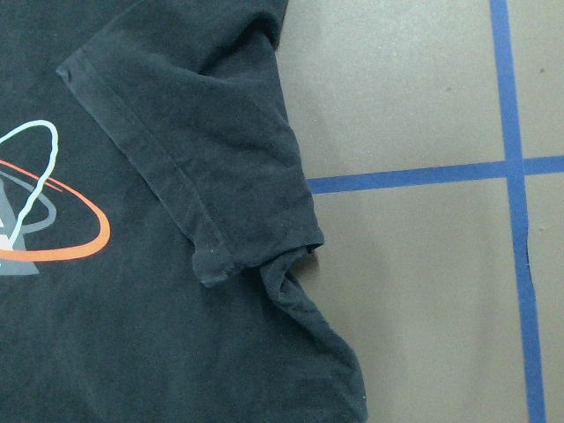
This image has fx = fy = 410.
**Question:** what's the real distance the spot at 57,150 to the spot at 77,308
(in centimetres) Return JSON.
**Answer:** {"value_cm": 10.7}

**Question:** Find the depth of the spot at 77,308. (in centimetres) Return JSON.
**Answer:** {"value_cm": 26.7}

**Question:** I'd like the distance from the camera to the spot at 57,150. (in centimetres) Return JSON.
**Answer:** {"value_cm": 27.7}

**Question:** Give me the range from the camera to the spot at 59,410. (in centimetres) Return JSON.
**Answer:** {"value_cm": 26.3}

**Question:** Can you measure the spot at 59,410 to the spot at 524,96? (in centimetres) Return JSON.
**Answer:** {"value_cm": 35.4}

